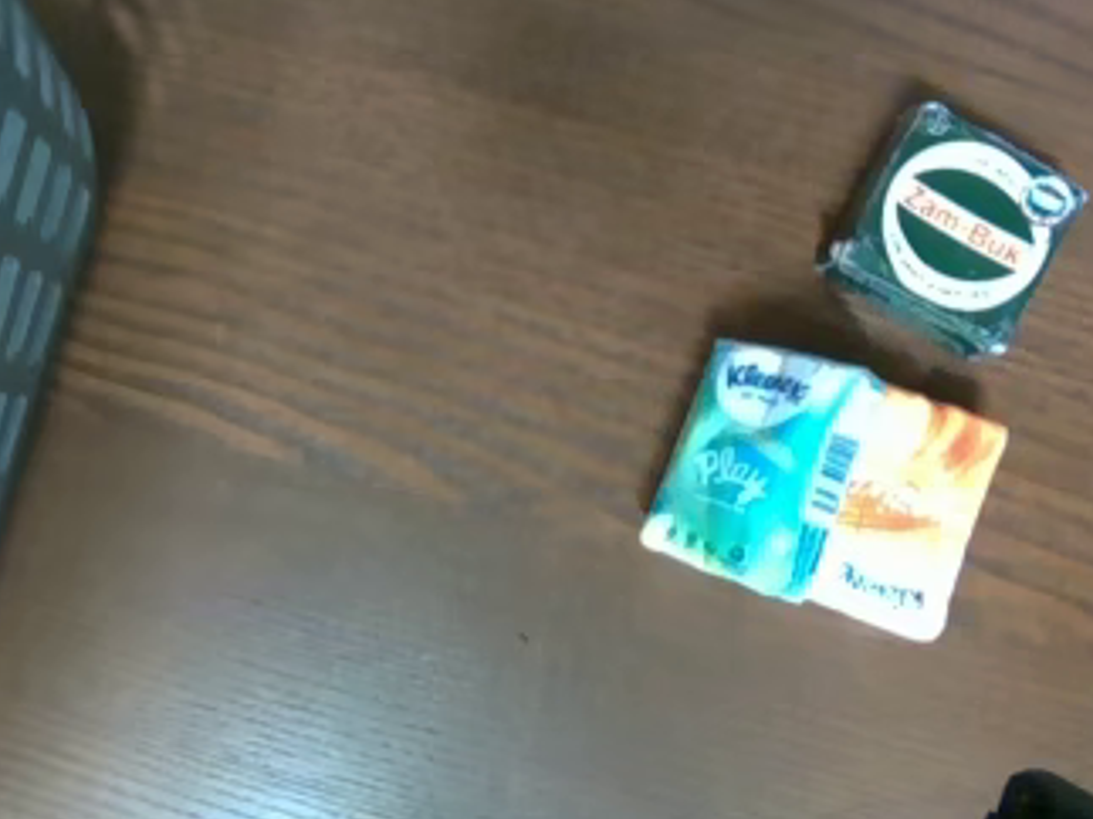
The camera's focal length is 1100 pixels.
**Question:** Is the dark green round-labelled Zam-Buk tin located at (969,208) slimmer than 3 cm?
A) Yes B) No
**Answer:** B

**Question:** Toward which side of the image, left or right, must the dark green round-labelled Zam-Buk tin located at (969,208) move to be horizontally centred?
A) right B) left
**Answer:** B

